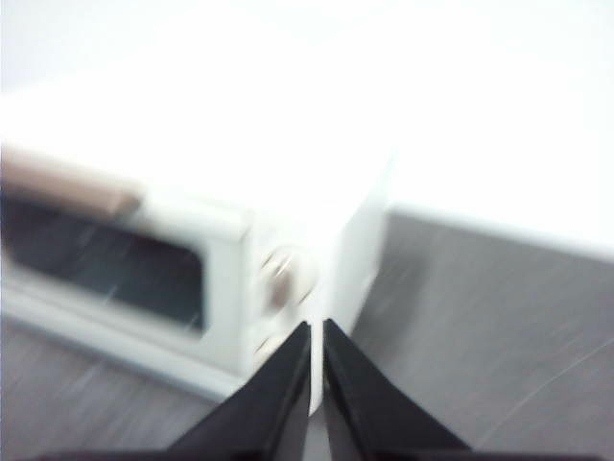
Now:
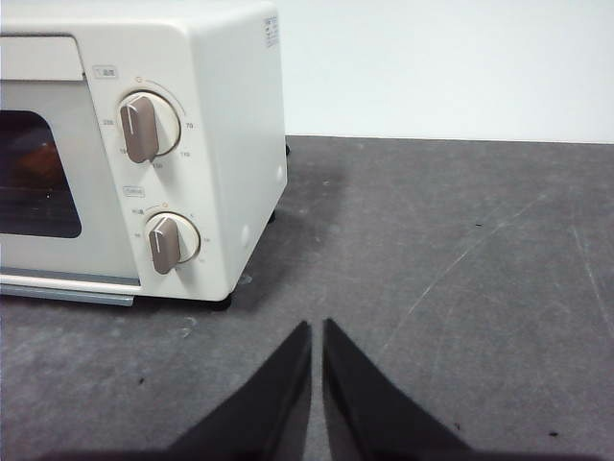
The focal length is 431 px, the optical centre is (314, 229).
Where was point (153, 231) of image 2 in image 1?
hidden
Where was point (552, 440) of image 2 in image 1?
out of view
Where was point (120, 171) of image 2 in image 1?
[255, 299]
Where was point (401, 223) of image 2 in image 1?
[478, 337]
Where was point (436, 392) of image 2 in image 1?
out of view
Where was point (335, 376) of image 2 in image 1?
on the gripper
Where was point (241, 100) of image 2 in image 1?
[360, 242]
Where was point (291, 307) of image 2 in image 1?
hidden
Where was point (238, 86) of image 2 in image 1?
[361, 233]
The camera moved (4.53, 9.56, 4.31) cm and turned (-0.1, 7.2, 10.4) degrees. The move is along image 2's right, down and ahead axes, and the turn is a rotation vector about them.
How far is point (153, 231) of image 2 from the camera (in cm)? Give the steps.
Same point in image 1: hidden, so can't triangulate
Estimated depth ≈ 26.2 cm
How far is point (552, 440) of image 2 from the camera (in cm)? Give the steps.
Same point in image 1: out of view, so can't triangulate
Estimated depth ≈ 23.7 cm
